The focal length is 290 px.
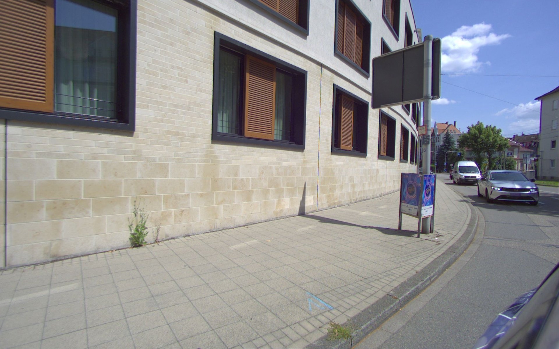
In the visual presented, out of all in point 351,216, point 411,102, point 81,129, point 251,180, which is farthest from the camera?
point 411,102

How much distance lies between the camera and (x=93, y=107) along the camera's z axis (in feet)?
14.7

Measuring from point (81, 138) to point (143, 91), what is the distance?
1.18 m

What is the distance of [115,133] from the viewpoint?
4459 millimetres

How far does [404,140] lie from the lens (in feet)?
61.4

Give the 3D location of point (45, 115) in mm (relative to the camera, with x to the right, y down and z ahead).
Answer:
(-3059, -718, 3845)

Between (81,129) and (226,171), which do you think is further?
(226,171)

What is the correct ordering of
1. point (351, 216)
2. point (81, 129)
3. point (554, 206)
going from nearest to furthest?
point (81, 129)
point (351, 216)
point (554, 206)

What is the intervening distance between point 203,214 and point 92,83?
9.45 ft

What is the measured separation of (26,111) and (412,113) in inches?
918

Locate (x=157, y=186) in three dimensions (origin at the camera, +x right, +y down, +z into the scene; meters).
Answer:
(-2.03, 0.25, 4.97)

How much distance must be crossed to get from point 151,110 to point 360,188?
834cm

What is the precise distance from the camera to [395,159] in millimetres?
15066

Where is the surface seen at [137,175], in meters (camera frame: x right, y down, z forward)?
(-2.26, 0.07, 4.74)

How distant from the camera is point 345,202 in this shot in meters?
9.92

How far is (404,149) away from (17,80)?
1904cm

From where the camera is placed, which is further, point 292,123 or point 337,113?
point 337,113

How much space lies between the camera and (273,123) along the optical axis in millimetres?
7220

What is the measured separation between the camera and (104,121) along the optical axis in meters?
4.63

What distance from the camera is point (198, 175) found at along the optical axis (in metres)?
5.53

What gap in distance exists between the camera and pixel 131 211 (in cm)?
466

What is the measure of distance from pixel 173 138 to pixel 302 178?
3.83 metres

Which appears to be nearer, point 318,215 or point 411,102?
point 318,215
